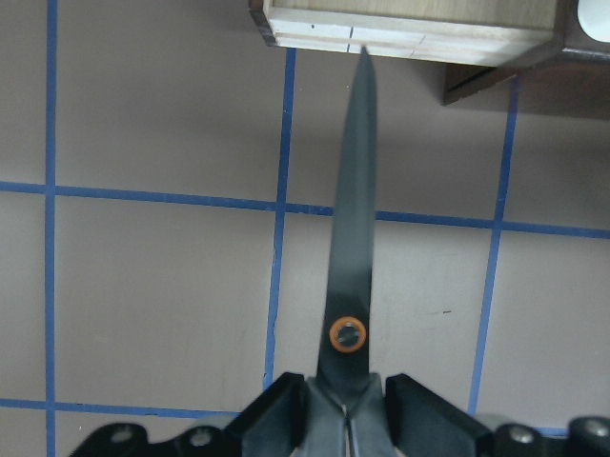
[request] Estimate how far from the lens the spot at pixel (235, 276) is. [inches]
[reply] 18.9 inches
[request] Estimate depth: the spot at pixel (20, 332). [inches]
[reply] 18.8 inches
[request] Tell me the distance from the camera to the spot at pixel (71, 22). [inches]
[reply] 17.2 inches
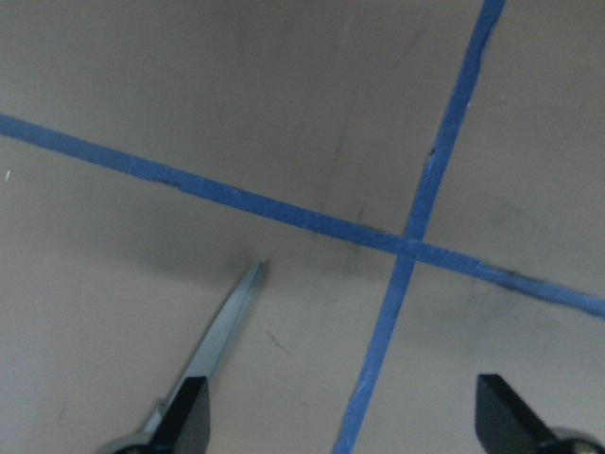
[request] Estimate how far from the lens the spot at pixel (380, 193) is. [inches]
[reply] 8.7 inches
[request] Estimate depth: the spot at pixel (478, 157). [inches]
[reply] 8.6 inches
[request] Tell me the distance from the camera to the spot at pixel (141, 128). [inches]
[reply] 8.6 inches
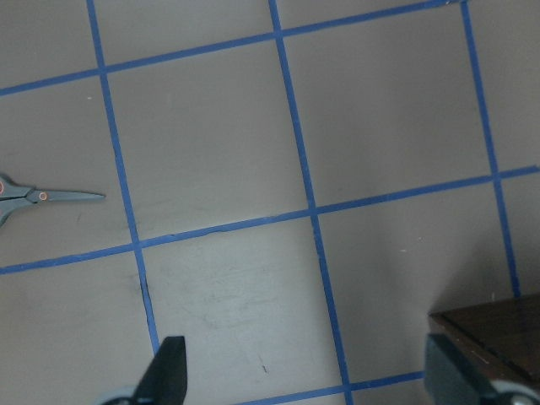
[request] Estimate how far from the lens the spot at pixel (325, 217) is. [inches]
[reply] 20.3 inches
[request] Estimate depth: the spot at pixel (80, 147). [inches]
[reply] 20.8 inches
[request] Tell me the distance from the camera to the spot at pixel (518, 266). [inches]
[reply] 20.0 inches
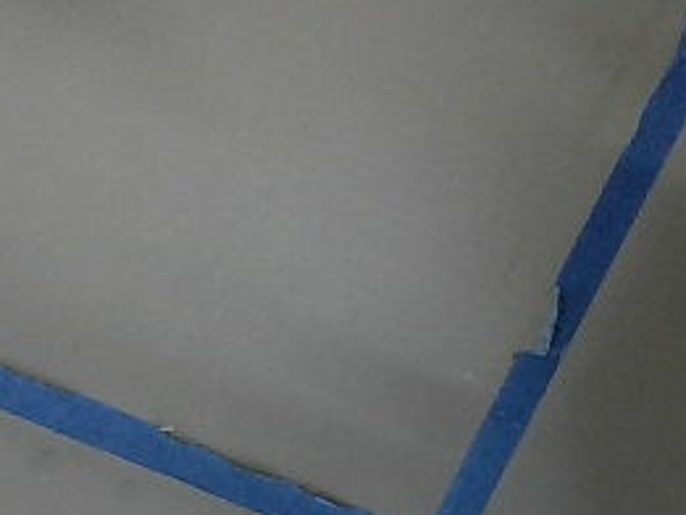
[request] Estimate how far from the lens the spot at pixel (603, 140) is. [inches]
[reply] 10.4 inches
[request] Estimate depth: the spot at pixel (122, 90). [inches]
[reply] 10.0 inches
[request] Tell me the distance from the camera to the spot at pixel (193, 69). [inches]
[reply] 10.0 inches
